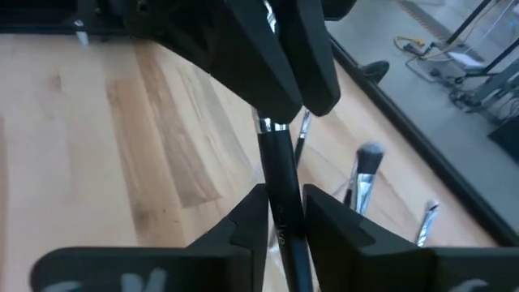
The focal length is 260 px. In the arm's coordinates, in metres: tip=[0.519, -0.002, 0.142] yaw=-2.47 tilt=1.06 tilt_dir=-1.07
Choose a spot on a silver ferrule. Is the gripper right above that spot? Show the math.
Silver ferrule: pixel (305, 118)
Spot straight below the gripper: (286, 191)
Gap right in the image ~ 0.100 m
Gap up in the image ~ 0.218 m
Image right, in the arm's axes = (cos(yaw), sin(yaw)) = (cos(-2.47), sin(-2.47)) = (-0.783, -0.622)
Image up, in the arm's axes = (-sin(yaw), cos(yaw)) = (0.622, -0.783)
Move = gap right * image right + gap up * image up = 0.100 * (-0.783, -0.622) + 0.218 * (0.622, -0.783) = (0.057, -0.233) m
New position = tip + move = (0.519, -0.002) + (0.057, -0.233) = (0.576, -0.235) m
Distance to move = sqrt(0.057**2 + (-0.233)**2) = 0.240 m
Lined up (within 0.02 m)? 0.240 >= 0.02, so no
